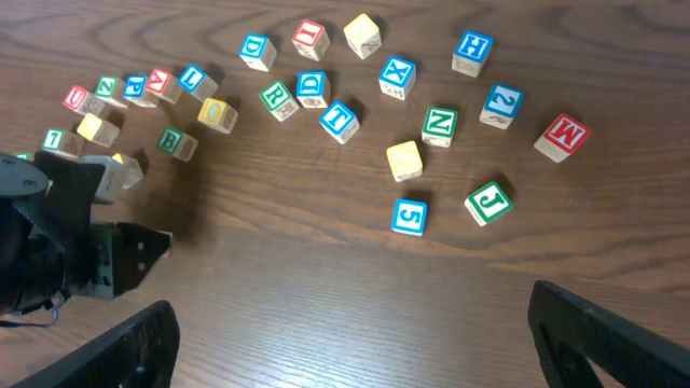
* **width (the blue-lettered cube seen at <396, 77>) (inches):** 1.4
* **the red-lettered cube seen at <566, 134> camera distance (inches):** 12.7
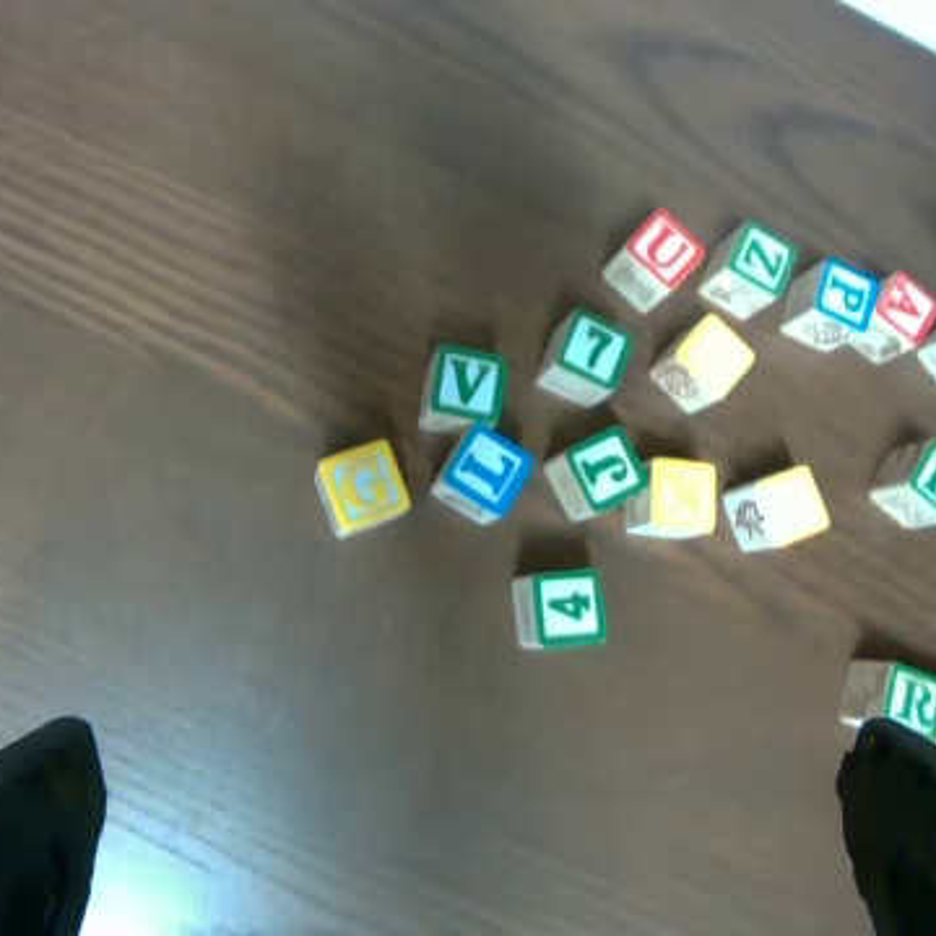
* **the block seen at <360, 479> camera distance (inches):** 13.3
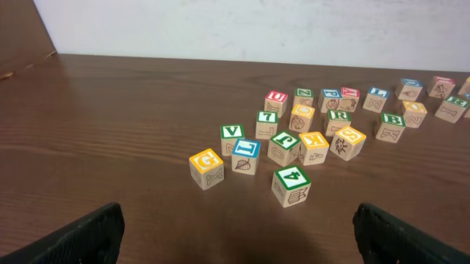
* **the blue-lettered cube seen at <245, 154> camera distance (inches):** 11.2
